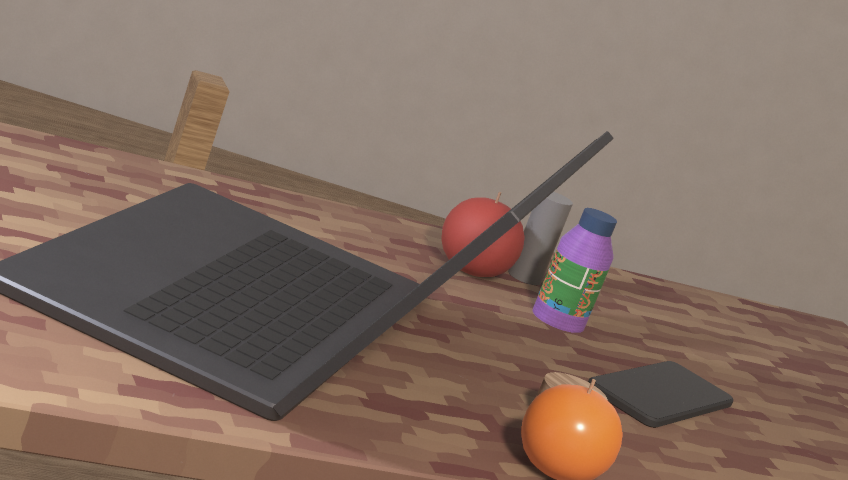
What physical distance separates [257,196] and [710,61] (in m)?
3.266

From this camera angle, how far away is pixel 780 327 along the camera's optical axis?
1595 millimetres

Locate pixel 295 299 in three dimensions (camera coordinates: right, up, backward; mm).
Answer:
(-95, -44, -1175)

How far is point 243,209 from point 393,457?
373 mm

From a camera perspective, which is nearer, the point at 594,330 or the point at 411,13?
the point at 594,330

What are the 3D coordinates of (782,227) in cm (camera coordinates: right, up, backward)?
(105.5, 3.7, -468.7)

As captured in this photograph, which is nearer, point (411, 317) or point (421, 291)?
point (421, 291)

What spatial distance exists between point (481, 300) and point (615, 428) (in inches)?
12.71

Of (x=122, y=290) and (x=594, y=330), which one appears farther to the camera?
(x=594, y=330)

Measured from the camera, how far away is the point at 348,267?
4.204ft

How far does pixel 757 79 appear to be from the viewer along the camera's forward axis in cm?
452.6

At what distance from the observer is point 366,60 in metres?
4.419

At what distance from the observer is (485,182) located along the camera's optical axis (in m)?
4.567

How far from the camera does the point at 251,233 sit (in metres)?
1.278

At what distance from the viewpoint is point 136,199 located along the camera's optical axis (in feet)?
4.248

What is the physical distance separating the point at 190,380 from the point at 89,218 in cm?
25.7

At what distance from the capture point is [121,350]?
102.3 cm
